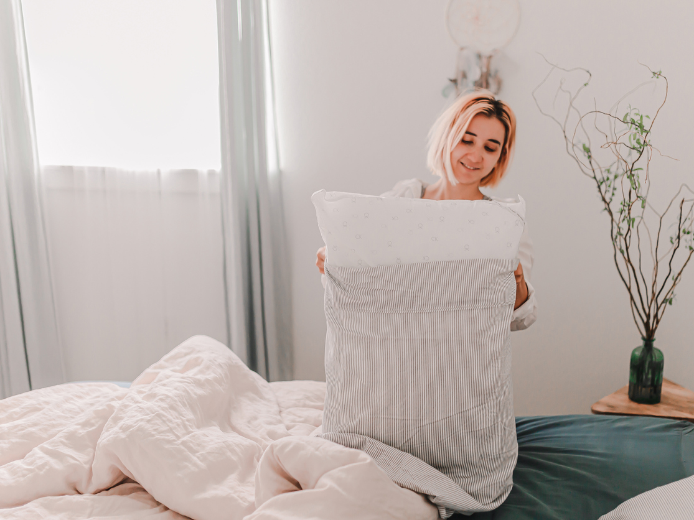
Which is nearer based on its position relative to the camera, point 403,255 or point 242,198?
point 403,255

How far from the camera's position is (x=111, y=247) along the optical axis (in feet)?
8.00

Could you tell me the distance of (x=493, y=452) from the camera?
971mm

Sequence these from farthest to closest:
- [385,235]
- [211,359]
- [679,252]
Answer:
[679,252]
[211,359]
[385,235]

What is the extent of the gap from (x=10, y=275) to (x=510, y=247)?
7.19 feet

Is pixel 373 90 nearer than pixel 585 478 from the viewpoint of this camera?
No

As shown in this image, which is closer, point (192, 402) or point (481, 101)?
point (192, 402)

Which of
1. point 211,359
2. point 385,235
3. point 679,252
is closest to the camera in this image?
point 385,235

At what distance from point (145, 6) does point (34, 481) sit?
1.96 metres

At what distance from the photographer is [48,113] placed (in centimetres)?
239

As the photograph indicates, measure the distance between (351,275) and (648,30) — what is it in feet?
5.35

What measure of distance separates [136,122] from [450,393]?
1967 mm

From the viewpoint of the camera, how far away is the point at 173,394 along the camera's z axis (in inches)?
43.8

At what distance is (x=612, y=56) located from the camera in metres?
1.93

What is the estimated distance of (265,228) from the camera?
2252mm

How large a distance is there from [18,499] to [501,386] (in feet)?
2.91

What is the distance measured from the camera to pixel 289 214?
7.66 feet

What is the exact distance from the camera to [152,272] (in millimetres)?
2443

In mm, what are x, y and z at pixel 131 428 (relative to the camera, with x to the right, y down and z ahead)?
(-395, 310, 989)

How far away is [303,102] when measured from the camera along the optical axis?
224 centimetres

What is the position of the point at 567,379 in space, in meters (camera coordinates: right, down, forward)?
(0.90, 0.49, 2.17)

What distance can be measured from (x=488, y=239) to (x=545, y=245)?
4.05ft

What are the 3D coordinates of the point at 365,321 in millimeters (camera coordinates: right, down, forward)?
(32, 110, 957)
